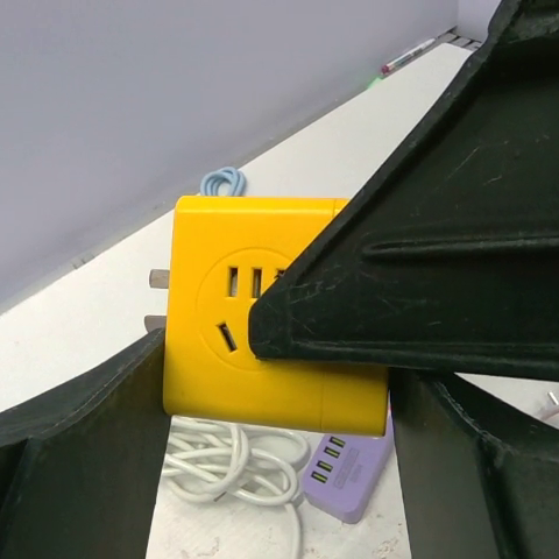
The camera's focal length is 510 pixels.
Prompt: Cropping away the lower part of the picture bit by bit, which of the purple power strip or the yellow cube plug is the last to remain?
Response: the yellow cube plug

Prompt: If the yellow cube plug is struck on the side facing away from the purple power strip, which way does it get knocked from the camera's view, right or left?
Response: right

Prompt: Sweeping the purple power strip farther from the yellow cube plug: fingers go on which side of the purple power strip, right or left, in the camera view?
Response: left

